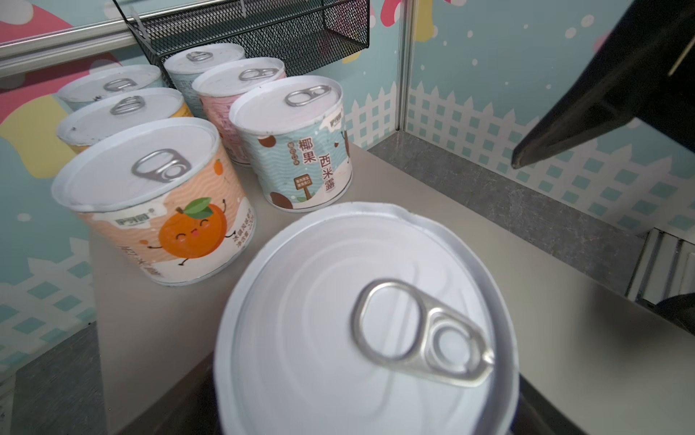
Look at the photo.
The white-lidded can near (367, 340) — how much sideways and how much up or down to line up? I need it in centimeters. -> right by 0.5, up by 3.2
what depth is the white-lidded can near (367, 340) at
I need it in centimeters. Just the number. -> 6.2
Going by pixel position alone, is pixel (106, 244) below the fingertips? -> no
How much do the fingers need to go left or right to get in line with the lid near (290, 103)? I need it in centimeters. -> left by 3.8
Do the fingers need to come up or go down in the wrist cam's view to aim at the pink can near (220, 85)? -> up
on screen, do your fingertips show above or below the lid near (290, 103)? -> below
